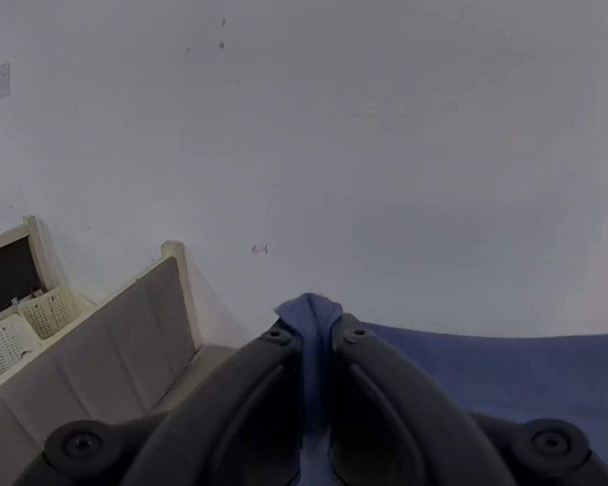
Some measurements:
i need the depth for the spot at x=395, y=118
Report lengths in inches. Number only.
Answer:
26.2
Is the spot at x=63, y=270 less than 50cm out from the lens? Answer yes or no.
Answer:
no
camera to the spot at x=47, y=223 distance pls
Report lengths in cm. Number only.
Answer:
114.3
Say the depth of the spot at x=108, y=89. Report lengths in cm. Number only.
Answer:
81.1
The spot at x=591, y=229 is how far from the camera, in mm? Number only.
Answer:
640
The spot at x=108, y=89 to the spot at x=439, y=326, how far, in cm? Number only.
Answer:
123.2
